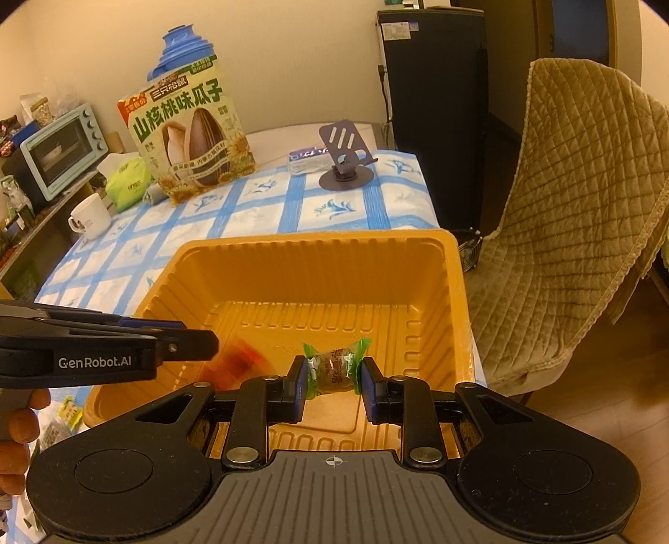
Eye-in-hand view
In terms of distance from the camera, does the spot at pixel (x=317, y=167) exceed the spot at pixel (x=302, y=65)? no
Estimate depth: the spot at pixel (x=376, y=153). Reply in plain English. The range from the camera to the spot at pixel (x=376, y=153) is 51.9 cm.
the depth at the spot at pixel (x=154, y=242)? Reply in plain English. From where the picture was taken, the spot at pixel (x=154, y=242) is about 46.6 cm away.
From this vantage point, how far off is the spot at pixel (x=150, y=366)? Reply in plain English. The spot at pixel (x=150, y=366) has a depth from the camera of 10.7 cm.
